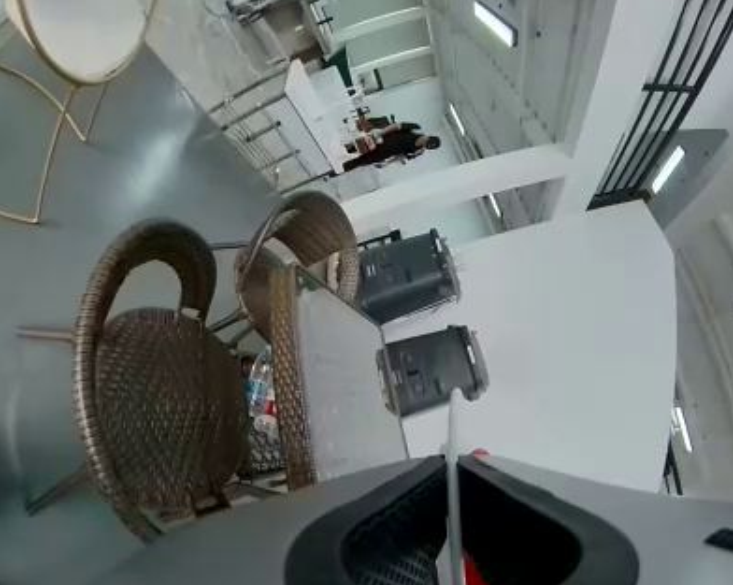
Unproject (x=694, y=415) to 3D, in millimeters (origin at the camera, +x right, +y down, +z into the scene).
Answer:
(6989, 2667, 3119)

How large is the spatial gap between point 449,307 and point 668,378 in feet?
7.512

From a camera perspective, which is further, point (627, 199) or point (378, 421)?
point (627, 199)

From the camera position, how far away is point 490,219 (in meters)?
4.916

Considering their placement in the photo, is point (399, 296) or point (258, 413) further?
point (399, 296)

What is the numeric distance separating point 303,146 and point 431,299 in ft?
4.754

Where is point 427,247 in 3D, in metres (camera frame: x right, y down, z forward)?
(0.451, -0.348, 2.115)

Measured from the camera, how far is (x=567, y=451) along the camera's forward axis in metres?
1.793

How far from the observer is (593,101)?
4.292 ft

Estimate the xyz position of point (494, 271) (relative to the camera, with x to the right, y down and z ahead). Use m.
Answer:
(1.245, -0.223, 2.584)

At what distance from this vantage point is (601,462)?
64.07 inches

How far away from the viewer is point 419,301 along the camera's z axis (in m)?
2.184

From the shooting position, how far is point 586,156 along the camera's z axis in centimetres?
174.8

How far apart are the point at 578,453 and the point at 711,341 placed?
4.679 m

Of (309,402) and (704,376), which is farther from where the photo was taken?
(704,376)

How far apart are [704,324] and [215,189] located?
285.48 inches

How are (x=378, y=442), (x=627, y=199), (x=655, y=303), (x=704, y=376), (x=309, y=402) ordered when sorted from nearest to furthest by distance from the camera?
1. (x=309, y=402)
2. (x=378, y=442)
3. (x=655, y=303)
4. (x=627, y=199)
5. (x=704, y=376)

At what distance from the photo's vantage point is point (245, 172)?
1706mm

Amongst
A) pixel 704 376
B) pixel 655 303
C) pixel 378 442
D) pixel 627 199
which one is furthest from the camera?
pixel 704 376

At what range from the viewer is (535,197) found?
3284 millimetres

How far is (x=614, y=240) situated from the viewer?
7.252 feet

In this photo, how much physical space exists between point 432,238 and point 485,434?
5.765 ft

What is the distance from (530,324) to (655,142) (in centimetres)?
235.5
